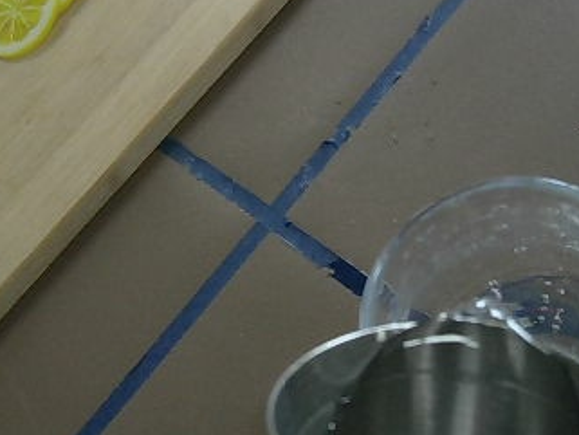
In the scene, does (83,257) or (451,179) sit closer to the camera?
(451,179)

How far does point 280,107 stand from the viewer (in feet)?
1.480

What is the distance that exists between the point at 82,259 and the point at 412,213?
17.8cm

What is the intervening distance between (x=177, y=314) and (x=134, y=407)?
4.8cm

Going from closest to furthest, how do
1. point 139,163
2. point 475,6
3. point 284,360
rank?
1. point 284,360
2. point 475,6
3. point 139,163

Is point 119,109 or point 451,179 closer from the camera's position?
point 451,179

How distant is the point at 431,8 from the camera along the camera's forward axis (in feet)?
1.456

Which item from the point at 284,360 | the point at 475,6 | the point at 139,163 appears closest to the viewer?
the point at 284,360

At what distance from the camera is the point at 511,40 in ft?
1.376

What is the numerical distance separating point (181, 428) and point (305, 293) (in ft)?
0.280

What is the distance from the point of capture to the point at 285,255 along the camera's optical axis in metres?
0.415

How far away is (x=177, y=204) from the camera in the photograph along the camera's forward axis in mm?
448

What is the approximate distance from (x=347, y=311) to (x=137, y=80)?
179 millimetres

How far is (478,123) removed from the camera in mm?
407

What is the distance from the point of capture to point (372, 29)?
1.481ft

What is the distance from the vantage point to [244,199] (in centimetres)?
43.6

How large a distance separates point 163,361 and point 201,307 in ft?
0.103

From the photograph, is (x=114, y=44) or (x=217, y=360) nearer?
(x=217, y=360)

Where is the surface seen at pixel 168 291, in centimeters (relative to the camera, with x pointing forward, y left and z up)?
(42.9, 6.0, -3.7)

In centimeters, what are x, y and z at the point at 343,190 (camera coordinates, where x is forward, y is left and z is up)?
(41.8, -2.7, 1.3)

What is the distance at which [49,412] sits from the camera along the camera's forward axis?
0.425 metres

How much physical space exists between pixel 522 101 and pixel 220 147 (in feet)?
0.523

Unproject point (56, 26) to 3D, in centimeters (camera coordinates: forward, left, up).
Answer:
(50.7, 13.5, 11.2)
